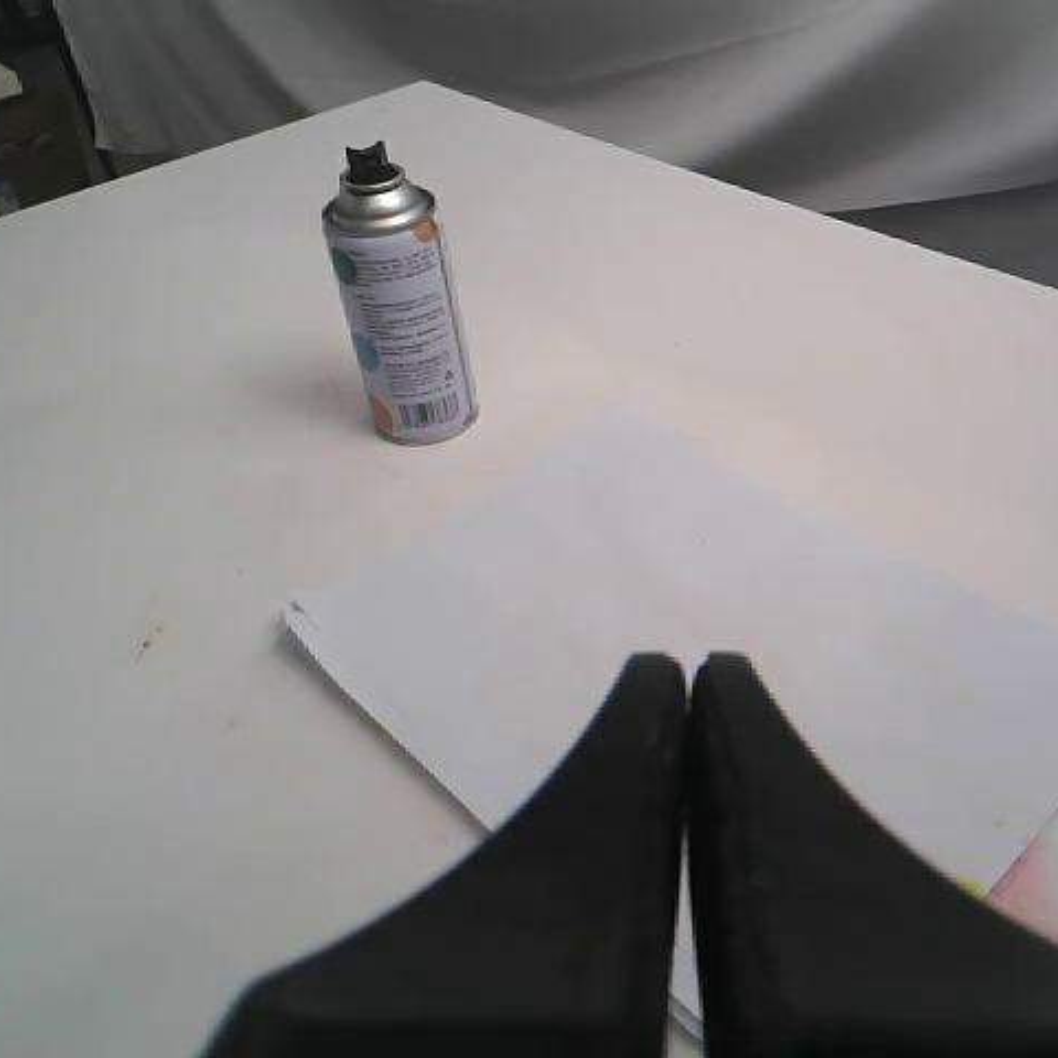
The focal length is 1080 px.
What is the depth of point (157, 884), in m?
0.40
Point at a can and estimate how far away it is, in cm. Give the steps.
Pixel: (382, 230)
Endpoints: (365, 149), (432, 441)
Size in the image = √((432 - 365)² + (441 - 149)²) = 300 px
Physical size ≈ 15.7 cm
Distance from the camera = focal length × physical size / size in the image = 1080 × 15.7 / 300 = 56.5 cm
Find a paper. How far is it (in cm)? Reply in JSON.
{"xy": [955, 715], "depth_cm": 44.1}
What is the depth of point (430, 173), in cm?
92.1
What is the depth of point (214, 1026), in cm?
35.8
